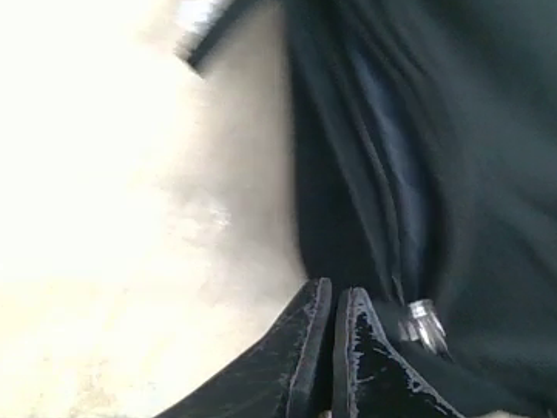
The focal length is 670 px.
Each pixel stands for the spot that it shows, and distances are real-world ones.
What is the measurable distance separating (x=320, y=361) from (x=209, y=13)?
0.157m

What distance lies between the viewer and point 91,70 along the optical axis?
0.728 ft

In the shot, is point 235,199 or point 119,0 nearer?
point 119,0

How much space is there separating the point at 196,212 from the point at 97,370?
7.1cm

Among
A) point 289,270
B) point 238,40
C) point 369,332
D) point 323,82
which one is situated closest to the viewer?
point 369,332

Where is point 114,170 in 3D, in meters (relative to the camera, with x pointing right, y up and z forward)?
(-0.055, 0.013, 0.236)

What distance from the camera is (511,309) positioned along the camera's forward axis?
228 millimetres

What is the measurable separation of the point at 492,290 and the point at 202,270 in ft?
0.355

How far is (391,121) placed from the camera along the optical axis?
0.662 feet

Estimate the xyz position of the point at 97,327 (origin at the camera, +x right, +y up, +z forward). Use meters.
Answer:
(-0.065, -0.043, 0.256)

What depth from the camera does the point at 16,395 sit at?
0.841 ft

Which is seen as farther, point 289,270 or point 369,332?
point 289,270

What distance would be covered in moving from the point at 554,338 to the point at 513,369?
0.067 ft

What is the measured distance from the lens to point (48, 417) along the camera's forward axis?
0.263 m

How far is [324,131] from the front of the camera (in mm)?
210

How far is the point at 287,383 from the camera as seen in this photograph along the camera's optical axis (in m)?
0.089

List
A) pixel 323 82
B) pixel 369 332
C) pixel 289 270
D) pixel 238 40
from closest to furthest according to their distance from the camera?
pixel 369 332 → pixel 323 82 → pixel 238 40 → pixel 289 270

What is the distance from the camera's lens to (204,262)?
0.847 ft

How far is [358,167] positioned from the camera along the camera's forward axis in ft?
0.674

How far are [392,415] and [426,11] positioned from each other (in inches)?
5.96

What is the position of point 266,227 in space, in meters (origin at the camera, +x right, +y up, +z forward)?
(-0.004, -0.007, 0.260)

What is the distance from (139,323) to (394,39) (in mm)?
142

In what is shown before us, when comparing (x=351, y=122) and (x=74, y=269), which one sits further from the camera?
(x=74, y=269)
